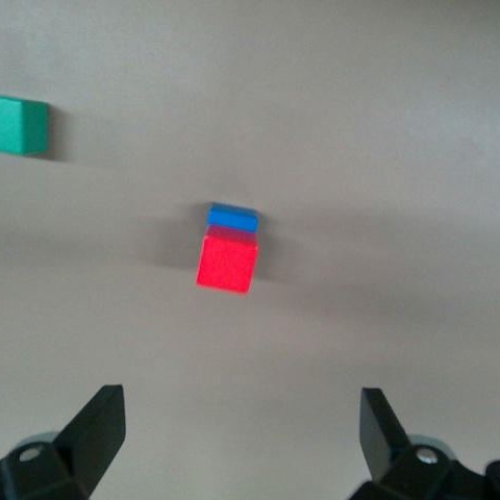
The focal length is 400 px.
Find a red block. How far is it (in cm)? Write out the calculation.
Location: (227, 259)
Edge pixels: (222, 288), (234, 229)
Apparent span = √((234 − 222)² + (288 − 229)²) = 60 px
Actual span ≈ 5.9 cm
Distance from the camera = focal length × actual span / apparent span = 400 × 5.9 / 60 = 39.3 cm
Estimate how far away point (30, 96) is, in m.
0.403
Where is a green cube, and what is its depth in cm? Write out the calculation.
Location: (1, 124)
Edge pixels: (0, 150), (9, 97)
Apparent span = √((9 − 0)² + (150 − 97)²) = 54 px
Actual span ≈ 4.9 cm
Distance from the camera = focal length × actual span / apparent span = 400 × 4.9 / 54 = 36.3 cm
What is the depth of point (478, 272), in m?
0.498
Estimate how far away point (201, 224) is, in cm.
45.5
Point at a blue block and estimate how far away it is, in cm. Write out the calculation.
Location: (236, 218)
Edge pixels: (209, 213), (258, 221)
Apparent span = √((258 − 209)² + (221 − 213)²) = 50 px
Actual span ≈ 4.9 cm
Distance from the camera = focal length × actual span / apparent span = 400 × 4.9 / 50 = 39.2 cm
